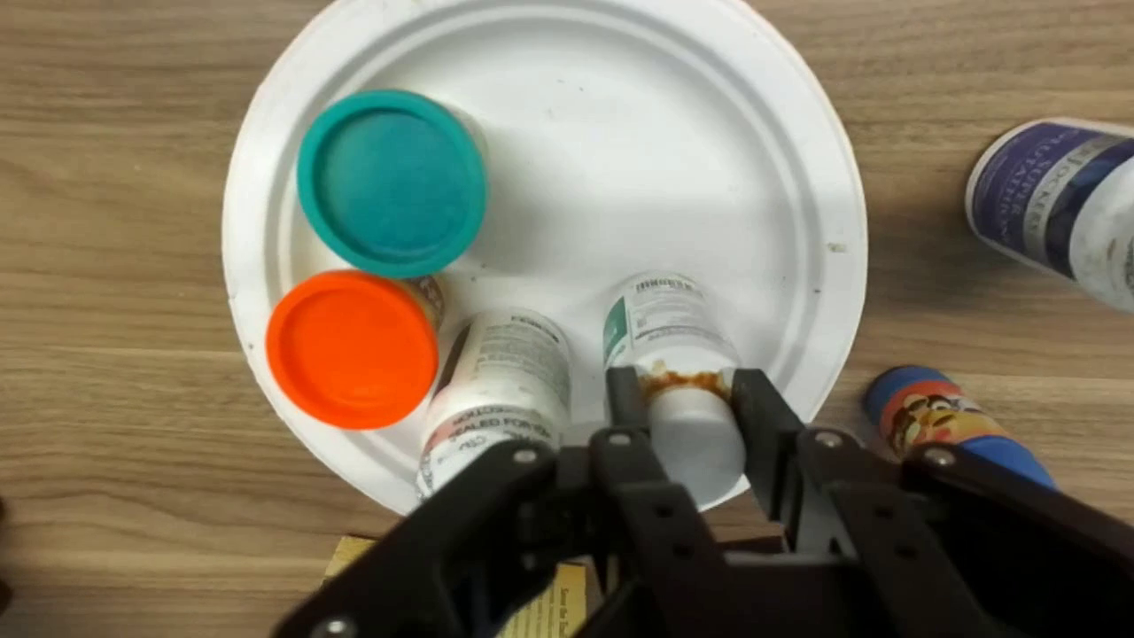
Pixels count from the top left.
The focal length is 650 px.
What's the minimum gripper opening that fits around the orange-lidded jar at 353,351? (Unit: inches)
Answer: 2.0 inches
Which object, the white plate or the teal-lidded jar at 392,182, has more distance to the camera?
Answer: the white plate
Give me the depth of the green label. (Unit: inches)
Answer: 8.0 inches
At what distance from the camera does the orange-lidded jar at 353,351 appear? (Unit: inches)
Answer: 7.7 inches
